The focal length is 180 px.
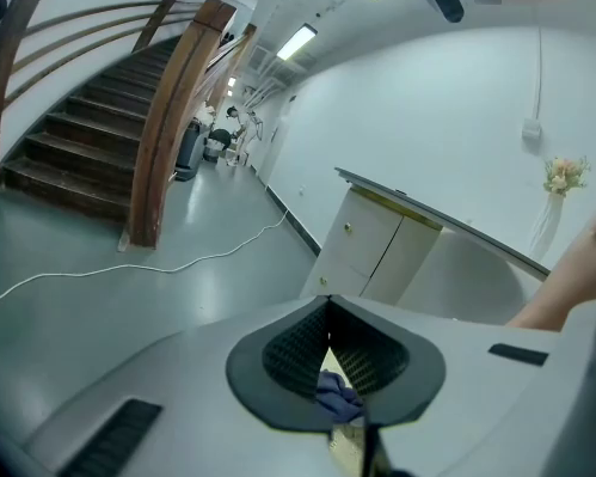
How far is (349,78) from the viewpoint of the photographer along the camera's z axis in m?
1.494

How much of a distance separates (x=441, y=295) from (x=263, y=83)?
5.210 meters

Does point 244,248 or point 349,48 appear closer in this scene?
point 244,248

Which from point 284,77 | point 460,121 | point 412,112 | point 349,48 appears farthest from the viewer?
point 284,77

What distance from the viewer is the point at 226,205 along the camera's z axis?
1.826m

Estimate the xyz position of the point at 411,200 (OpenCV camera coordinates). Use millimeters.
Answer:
(270, -86, 370)

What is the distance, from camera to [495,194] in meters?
0.507

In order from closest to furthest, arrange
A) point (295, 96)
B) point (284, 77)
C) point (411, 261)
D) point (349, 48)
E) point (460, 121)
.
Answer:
point (411, 261)
point (460, 121)
point (349, 48)
point (295, 96)
point (284, 77)

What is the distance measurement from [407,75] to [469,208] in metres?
1.159

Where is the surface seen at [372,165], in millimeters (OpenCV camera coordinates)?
(536, -530, 1170)

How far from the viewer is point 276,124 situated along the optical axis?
10.900 feet

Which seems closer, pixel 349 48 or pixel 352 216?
pixel 352 216

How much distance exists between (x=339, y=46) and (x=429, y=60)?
72.89 inches

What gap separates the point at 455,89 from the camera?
597 millimetres

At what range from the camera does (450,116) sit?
65.7 centimetres

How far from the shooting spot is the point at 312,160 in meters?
1.904

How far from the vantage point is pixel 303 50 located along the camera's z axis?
6.959 feet

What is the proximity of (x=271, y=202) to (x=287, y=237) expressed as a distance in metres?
0.947

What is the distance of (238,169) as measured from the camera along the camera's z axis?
3.615 metres

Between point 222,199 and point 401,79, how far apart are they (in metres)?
2.078

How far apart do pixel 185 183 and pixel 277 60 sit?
2820 millimetres

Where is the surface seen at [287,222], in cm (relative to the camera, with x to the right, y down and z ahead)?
(-12.3, -17.3, 204.3)
